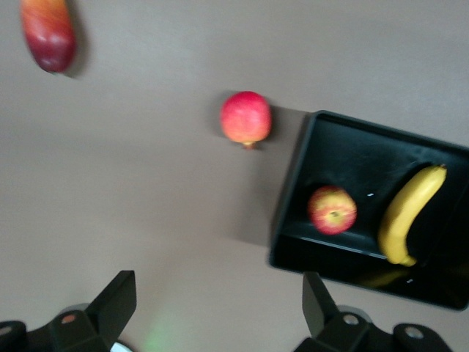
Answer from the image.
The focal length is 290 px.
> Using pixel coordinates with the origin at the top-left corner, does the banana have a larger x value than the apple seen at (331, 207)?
Yes.
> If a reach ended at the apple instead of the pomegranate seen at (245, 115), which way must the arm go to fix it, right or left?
Left.
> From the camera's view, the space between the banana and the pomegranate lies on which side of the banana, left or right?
Left.
